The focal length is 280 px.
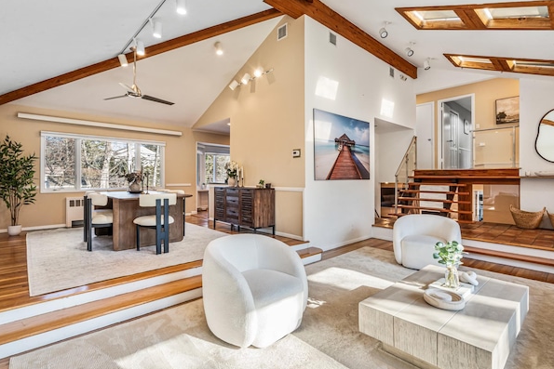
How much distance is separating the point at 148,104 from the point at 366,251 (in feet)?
19.5

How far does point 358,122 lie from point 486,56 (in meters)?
2.34

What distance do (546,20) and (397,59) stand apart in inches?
128

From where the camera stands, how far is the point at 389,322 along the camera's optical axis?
191cm

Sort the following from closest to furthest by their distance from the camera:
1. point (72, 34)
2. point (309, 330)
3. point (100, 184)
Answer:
point (309, 330) < point (72, 34) < point (100, 184)

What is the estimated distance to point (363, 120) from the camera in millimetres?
5755

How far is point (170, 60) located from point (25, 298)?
15.6 feet

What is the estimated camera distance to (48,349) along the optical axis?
2081mm

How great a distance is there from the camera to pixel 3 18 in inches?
117

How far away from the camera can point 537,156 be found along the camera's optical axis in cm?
541

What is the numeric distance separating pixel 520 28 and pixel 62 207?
28.8 feet

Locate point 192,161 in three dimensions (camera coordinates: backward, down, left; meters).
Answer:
(-8.27, -0.70, 2.53)

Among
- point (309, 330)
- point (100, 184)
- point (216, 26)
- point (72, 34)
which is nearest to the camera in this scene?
point (309, 330)

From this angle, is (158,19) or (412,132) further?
(412,132)

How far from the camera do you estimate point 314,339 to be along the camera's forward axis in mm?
2198

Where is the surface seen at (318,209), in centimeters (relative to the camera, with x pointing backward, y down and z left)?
(-485, 44, -73)

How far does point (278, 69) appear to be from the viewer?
517 centimetres

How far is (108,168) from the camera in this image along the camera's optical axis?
6.90m

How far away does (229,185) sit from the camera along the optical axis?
237 inches

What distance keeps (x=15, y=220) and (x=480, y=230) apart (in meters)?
9.15

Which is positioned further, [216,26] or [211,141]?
[211,141]

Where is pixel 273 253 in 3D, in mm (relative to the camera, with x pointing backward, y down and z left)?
(-2650, 660, 36)

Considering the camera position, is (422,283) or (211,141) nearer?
(422,283)
